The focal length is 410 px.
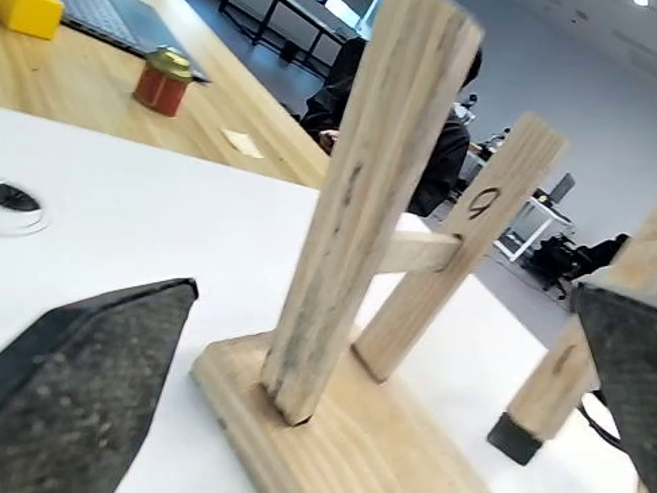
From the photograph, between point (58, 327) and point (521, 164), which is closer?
point (58, 327)

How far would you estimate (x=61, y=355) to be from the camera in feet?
0.19

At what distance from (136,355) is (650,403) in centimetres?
8.7

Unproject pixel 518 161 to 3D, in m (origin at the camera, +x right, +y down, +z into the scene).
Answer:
(0.124, -0.055, 0.254)

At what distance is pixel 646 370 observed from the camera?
64 mm

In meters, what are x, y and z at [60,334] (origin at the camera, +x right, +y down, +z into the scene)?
(-0.037, 0.012, 0.061)

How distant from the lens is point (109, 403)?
6.7 cm

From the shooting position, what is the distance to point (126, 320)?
0.07 metres

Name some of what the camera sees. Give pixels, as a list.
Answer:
- upright legs [375, 180]

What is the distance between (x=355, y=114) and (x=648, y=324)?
5.57 inches

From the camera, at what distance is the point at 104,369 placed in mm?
66

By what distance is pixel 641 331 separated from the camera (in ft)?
0.21

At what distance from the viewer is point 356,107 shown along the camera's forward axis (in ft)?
0.58

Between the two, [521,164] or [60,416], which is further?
[521,164]

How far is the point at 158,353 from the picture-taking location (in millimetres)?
82

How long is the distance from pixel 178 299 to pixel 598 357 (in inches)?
3.49

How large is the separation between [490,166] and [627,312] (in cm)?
21.8
